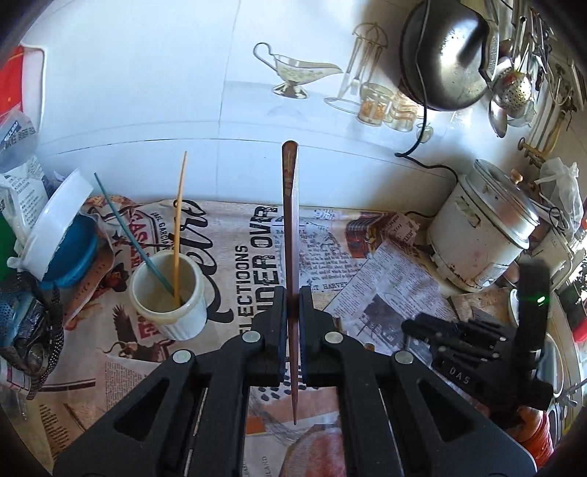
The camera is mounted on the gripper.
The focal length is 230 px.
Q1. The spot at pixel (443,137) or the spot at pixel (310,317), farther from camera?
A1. spot at pixel (443,137)

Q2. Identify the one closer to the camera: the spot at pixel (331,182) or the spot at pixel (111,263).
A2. spot at pixel (111,263)

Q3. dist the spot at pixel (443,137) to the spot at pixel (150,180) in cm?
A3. 59.4

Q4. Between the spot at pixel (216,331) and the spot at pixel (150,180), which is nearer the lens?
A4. spot at pixel (216,331)

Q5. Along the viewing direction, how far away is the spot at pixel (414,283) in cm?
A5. 43.4

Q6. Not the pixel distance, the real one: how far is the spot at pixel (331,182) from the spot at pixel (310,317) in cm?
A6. 36.7

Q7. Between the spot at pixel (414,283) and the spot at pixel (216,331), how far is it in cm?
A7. 40.0

